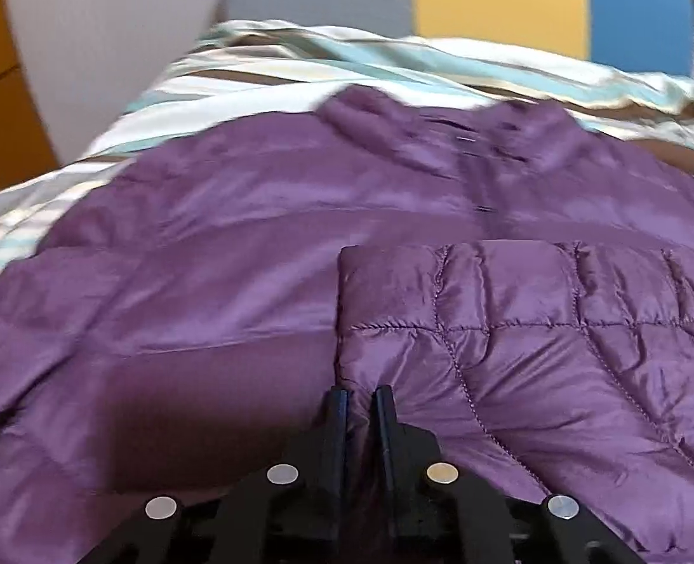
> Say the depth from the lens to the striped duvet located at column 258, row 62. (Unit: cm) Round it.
52
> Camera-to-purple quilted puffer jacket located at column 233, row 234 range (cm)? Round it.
17
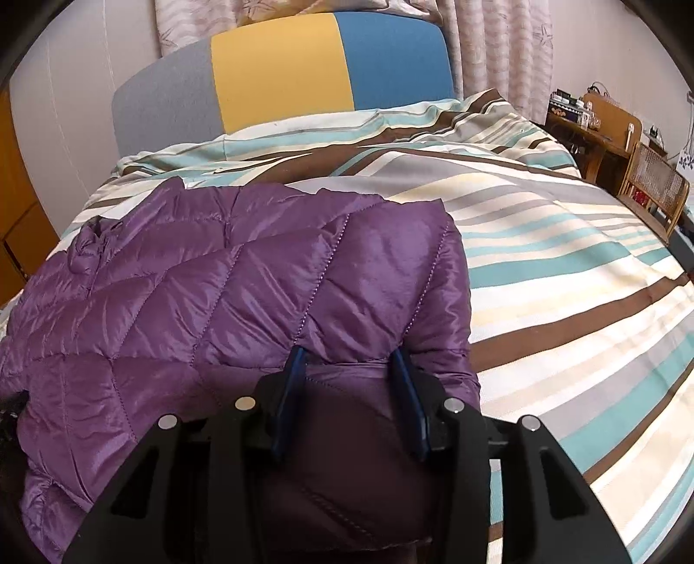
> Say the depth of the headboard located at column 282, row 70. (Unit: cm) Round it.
55
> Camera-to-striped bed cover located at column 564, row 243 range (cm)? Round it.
16
